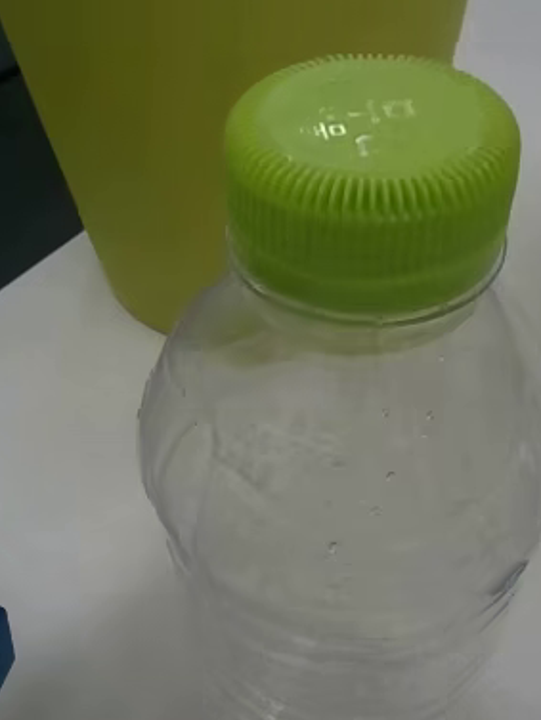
Pixel (90,575) to pixel (50,260), how far in centimeters?
18.6
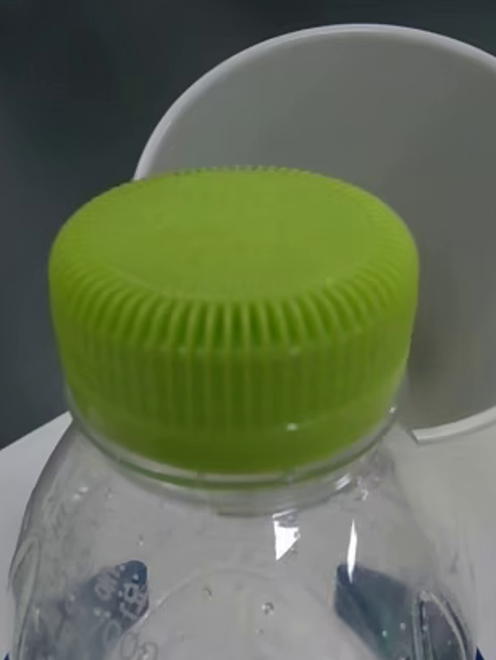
Pixel (299,54) to pixel (370,91), how far in centimeters?
4.3
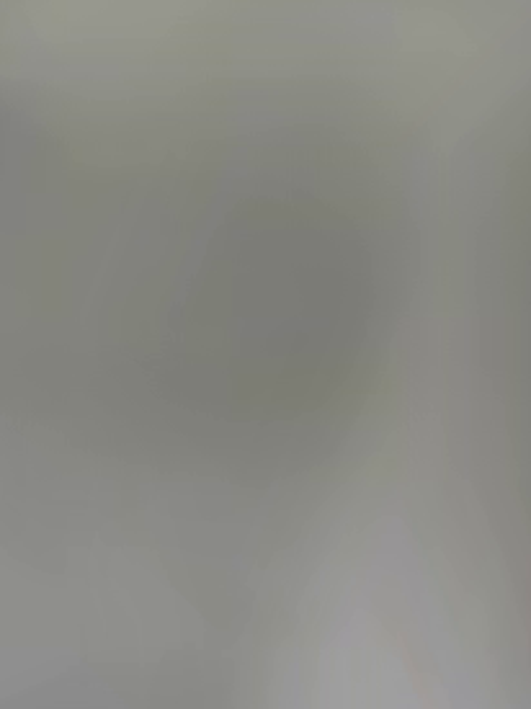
Pixel (106,421) to pixel (243,225), how far in centimeters?
10.8
